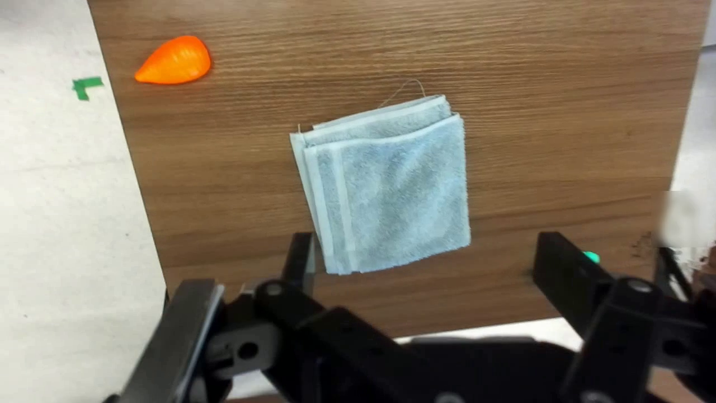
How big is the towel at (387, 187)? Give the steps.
Physical span ~ 18.1 cm
Edges: (309, 207), (465, 168)
Span in the image = sqrt((465 - 309)**2 + (207 - 168)**2) = 161 px
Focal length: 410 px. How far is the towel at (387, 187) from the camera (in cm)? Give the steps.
Depth = focal length * physical span / span in the image = 410 * 18.1 / 161 = 46.1 cm
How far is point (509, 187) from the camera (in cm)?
48.4
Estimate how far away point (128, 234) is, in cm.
109.4
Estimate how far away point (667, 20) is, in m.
0.431
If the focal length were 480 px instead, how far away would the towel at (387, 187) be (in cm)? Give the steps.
Depth = focal length * physical span / span in the image = 480 * 18.1 / 161 = 54.0 cm
